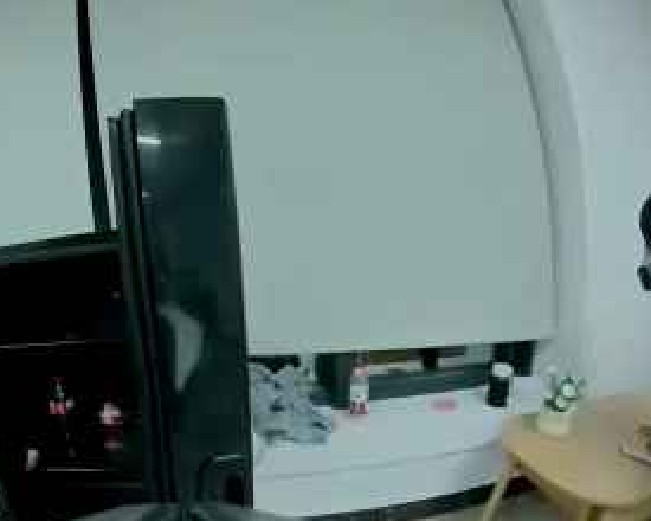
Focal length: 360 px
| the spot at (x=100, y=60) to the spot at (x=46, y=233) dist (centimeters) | 66.5 |
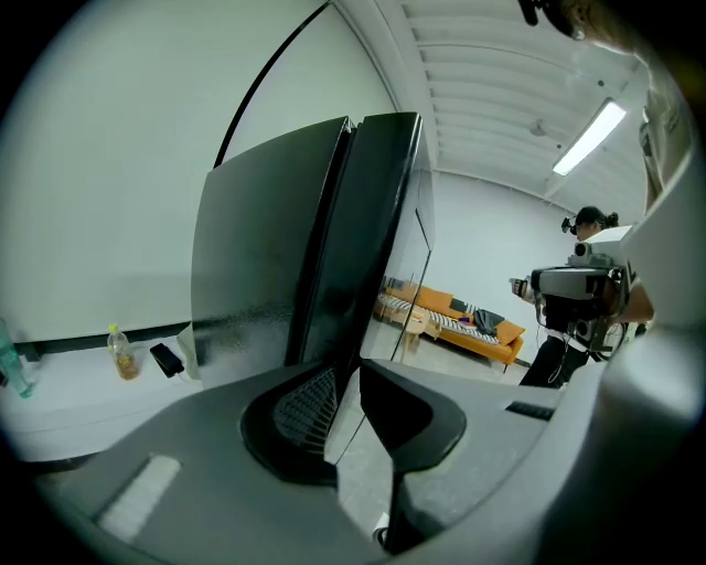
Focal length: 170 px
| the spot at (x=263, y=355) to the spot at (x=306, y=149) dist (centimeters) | 17.8 |
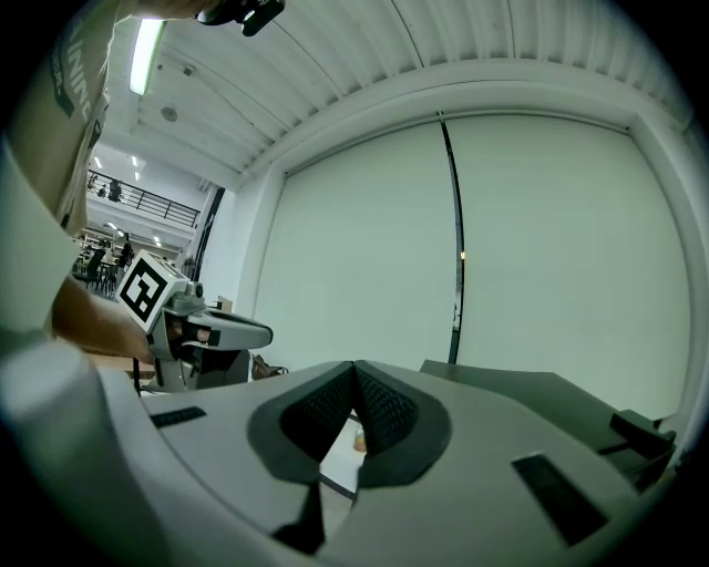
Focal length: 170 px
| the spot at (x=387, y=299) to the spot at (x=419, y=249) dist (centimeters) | 31.5 |
